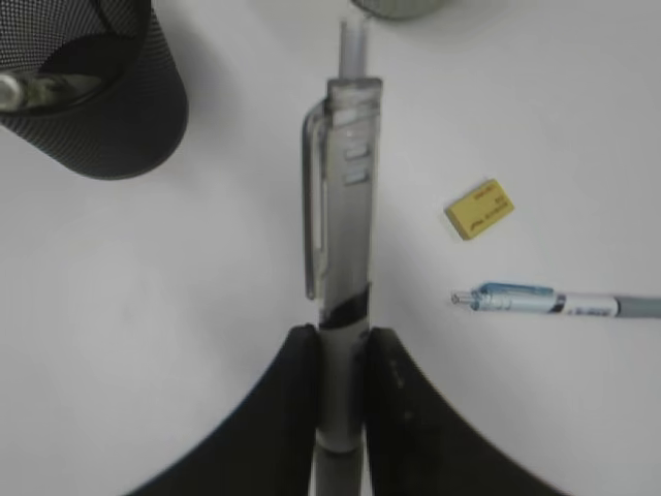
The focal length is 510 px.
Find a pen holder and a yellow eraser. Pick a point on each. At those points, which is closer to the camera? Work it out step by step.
Pen holder: at (122, 128), depth ≈ 21.2 cm
Yellow eraser: at (485, 206), depth ≈ 27.7 cm
Depths: 21.2 < 27.7
Closer: pen holder
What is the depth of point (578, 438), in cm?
27.6
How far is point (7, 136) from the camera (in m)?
0.253
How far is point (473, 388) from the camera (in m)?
0.272
